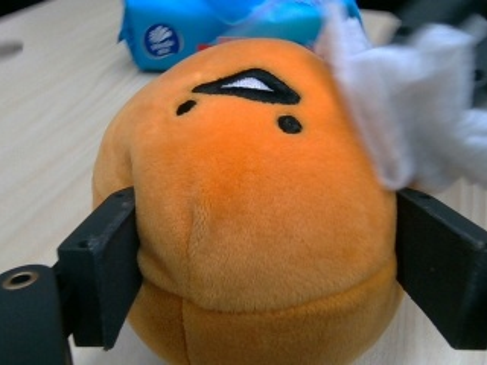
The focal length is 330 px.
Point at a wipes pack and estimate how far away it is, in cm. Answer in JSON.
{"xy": [169, 28], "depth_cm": 27.1}
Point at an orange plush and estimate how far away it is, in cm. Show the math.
Pixel: (233, 148)
Edge pixels: (142, 246), (375, 176)
Apparent size = √((375 − 142)² + (246 − 176)²) = 243 px
True size ≈ 5.6 cm
Distance = focal length × true size ÷ apparent size = 330 × 5.6 ÷ 243 = 7.6 cm
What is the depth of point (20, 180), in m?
0.215
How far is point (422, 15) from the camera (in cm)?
8.4
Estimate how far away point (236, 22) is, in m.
0.261
